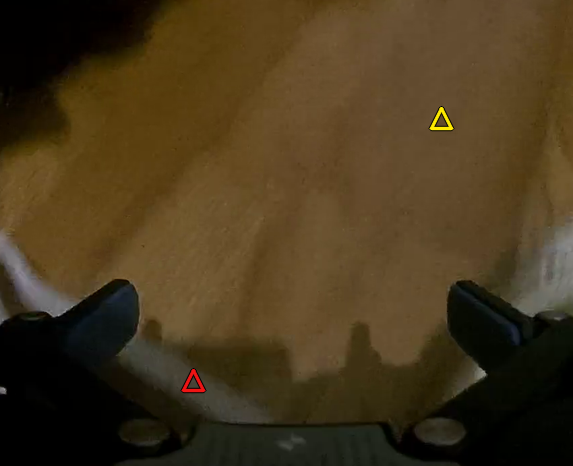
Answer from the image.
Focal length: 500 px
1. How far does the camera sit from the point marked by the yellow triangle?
33.5 cm
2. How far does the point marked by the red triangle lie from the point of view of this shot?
24.6 cm
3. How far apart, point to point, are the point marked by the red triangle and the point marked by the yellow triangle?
23.6 cm
